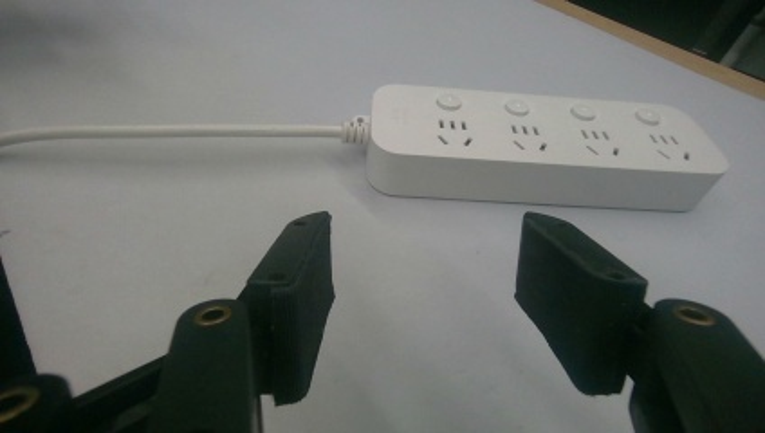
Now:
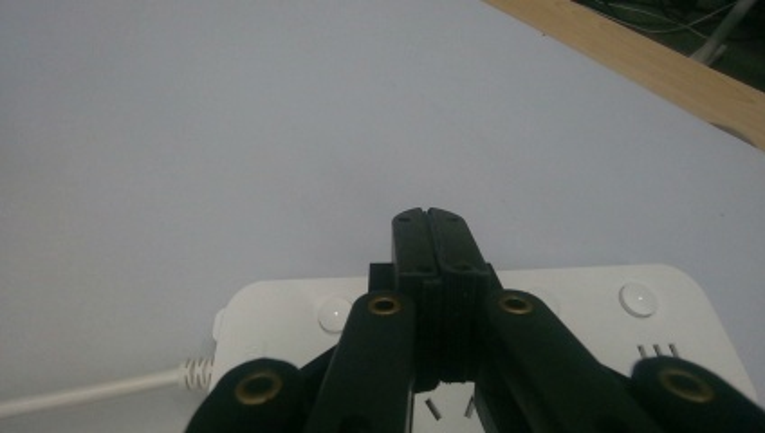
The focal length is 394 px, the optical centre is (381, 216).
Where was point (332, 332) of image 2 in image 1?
[447, 108]
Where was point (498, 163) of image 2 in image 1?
[539, 75]
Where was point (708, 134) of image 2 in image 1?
[690, 76]
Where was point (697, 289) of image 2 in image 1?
[687, 116]
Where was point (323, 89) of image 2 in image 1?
[406, 27]
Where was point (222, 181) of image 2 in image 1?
[340, 65]
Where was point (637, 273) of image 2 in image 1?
[646, 106]
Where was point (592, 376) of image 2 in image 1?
on the gripper
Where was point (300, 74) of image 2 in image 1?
[388, 19]
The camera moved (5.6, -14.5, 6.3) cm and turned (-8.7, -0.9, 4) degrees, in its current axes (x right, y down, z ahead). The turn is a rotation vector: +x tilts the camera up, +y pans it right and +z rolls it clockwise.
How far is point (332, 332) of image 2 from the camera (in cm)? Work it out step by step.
In image 1: (447, 108)
Lens distortion: small
Without the rotation = (447, 108) rotated by (8.7, 0.9, -4) degrees = (447, 35)
Shift in y = 35 - 332 = -297 px
Pixels from centre = 35 - 216 = -181 px
Depth = (focal length * move down - pixels from centre * move ahead) / shift = (394 * (-14.5) - (-181) * 6.3) / (-297) = (-5713 - (-1140.3)) / (-297) = -4572.7 / (-297) = 15.4 cm
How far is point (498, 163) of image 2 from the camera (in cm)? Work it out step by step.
In image 1: (539, 75)
Lens distortion: small
Without the rotation = (539, 75) rotated by (8.7, 0.9, -4) degrees = (545, -10)
Shift in y = -10 - 163 = -173 px
Pixels from centre = -10 - 216 = -226 px
Depth = (focal length * move down - pixels from centre * move ahead) / shift = (394 * (-14.5) - (-226) * 6.3) / (-173) = (-5713 - (-1423.8)) / (-173) = -4289.2 / (-173) = 24.8 cm
